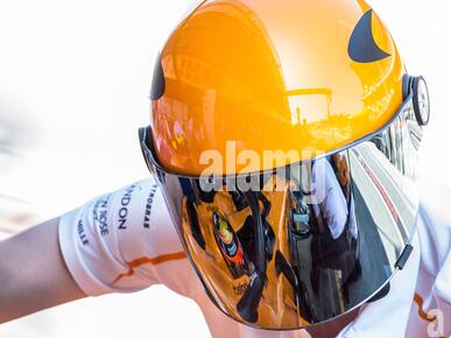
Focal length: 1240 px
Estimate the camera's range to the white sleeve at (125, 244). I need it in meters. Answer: It's about 1.42 m away.
